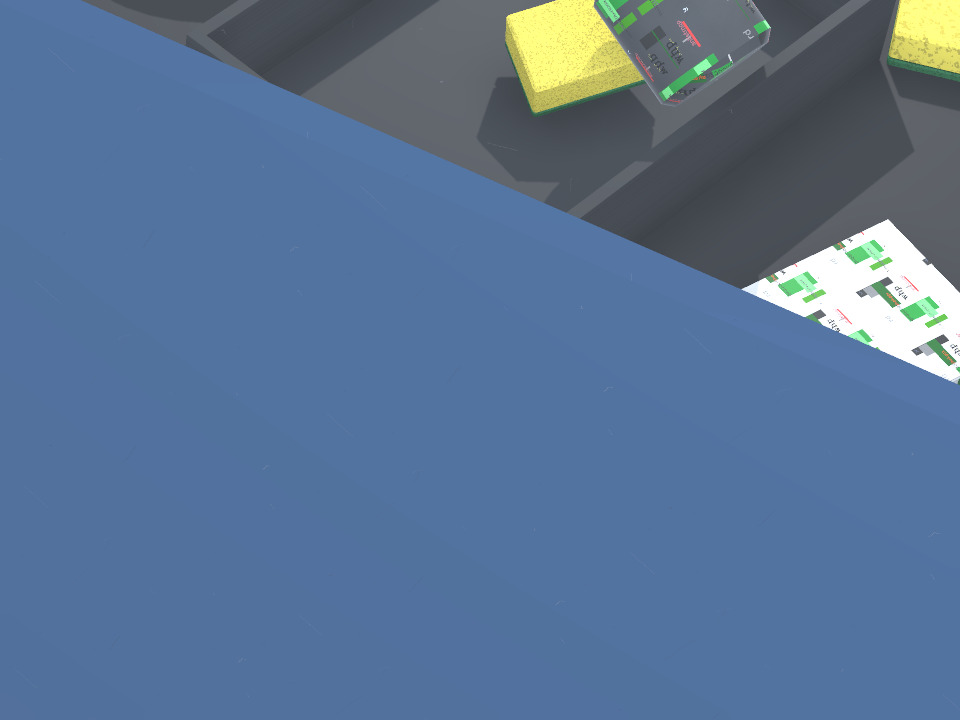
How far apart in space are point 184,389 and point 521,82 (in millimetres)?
719

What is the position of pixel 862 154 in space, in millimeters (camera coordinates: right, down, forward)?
(242, -130, 2478)

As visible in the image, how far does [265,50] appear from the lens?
2440 mm

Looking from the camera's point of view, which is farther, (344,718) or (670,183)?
(670,183)

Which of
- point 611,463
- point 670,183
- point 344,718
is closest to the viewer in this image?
point 611,463

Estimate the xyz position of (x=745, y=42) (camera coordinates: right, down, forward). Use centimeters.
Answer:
(16.0, -19.1, 236.3)

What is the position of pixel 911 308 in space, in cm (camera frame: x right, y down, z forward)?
(26.2, -3.1, 237.8)

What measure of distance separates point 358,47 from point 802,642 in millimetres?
863

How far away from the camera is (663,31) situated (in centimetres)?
236.2

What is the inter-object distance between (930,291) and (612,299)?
0.803 meters

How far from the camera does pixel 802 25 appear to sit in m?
2.544

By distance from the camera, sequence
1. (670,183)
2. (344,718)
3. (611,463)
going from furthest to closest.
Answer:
(670,183), (344,718), (611,463)

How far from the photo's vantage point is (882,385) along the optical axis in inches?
62.37

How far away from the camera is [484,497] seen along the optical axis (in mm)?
1743

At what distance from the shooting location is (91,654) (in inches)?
77.49

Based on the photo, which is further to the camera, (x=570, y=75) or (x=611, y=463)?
(x=570, y=75)

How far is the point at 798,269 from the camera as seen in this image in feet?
7.835

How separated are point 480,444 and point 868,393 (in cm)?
20.7

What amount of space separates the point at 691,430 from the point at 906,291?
0.760 m

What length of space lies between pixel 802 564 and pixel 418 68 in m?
0.863

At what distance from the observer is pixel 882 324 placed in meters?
2.367

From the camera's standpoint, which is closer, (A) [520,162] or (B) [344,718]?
(B) [344,718]

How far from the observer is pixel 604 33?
243.8 cm
